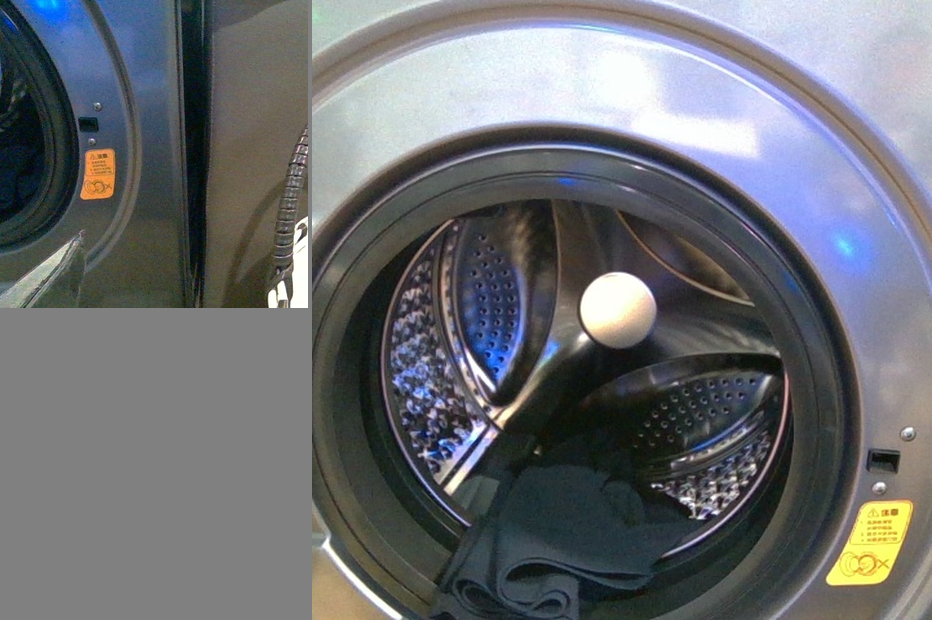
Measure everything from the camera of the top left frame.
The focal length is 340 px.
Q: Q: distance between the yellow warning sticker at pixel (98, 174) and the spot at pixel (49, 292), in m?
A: ~0.273 metres
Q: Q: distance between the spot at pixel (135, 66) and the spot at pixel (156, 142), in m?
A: ~0.074 metres
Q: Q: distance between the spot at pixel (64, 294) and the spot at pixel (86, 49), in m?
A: ~0.240 metres
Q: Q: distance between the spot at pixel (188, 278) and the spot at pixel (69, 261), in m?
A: ~0.343 metres
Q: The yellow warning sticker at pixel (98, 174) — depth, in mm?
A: Approximately 351 millimetres.
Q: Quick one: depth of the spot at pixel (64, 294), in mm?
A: The camera is 86 millimetres from the spot at pixel (64, 294).
